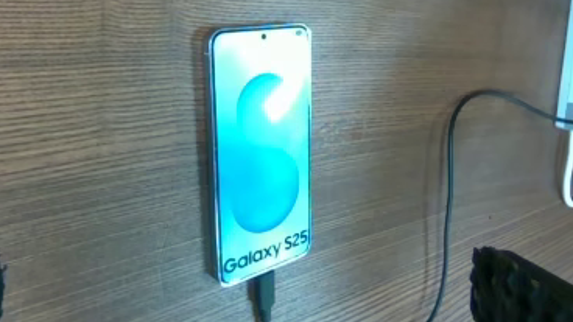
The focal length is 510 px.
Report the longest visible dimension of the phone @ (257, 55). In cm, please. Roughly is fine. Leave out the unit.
14
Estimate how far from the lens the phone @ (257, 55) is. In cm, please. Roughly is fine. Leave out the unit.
28
